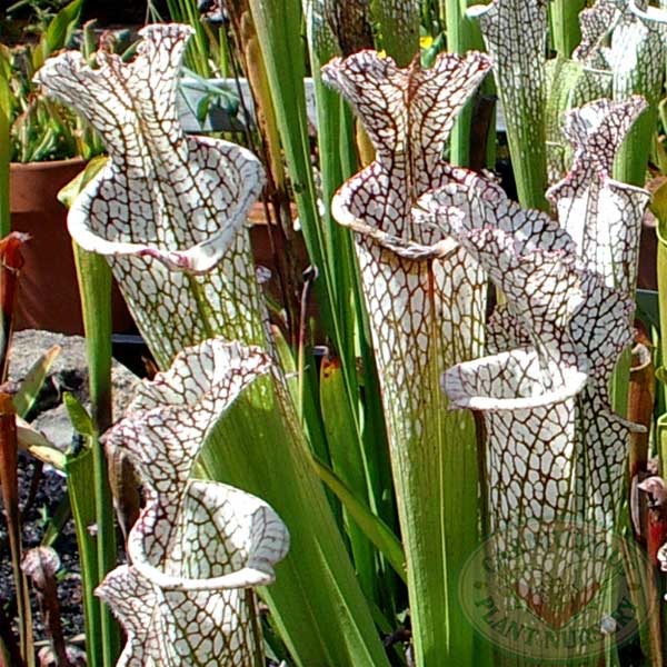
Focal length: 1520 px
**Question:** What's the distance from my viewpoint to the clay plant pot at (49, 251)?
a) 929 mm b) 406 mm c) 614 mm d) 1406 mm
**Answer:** a)

